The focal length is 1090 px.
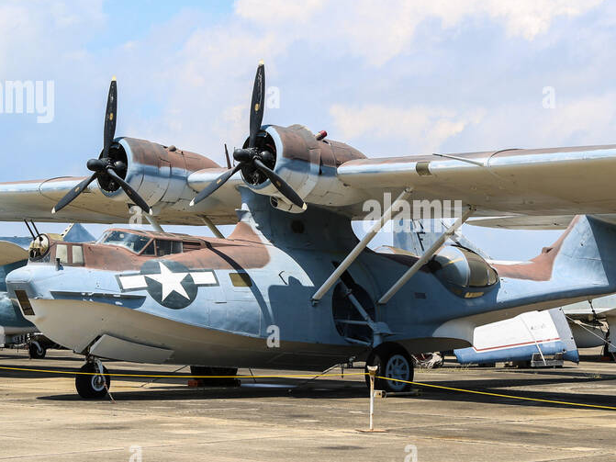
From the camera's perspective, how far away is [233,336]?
63.0ft

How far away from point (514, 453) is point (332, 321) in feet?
30.7

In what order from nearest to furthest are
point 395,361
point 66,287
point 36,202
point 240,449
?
point 240,449
point 66,287
point 395,361
point 36,202

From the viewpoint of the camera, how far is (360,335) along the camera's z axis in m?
21.1

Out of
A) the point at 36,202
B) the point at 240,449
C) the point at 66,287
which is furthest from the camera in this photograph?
the point at 36,202

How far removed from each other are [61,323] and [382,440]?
23.0ft

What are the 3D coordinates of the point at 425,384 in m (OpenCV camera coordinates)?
(2.37, 3.10, 21.81)

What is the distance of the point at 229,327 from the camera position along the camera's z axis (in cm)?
1905

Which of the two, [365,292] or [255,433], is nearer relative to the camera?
[255,433]

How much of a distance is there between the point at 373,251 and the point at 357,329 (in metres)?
1.90

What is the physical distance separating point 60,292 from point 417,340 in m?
7.62

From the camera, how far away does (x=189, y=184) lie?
2232cm

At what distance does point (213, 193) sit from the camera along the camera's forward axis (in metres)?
21.6

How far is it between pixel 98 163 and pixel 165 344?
4334mm

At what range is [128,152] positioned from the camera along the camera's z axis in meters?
21.6

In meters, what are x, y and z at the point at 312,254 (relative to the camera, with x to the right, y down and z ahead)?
(0.09, 0.46, 21.16)

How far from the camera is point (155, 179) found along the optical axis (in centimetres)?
2189

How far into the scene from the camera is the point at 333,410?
1681cm

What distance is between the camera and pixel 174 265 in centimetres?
1882

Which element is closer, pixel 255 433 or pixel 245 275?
pixel 255 433

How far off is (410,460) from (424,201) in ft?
35.5

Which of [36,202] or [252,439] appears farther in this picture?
[36,202]

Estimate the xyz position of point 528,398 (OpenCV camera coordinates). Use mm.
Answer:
(3925, 2984, 19091)
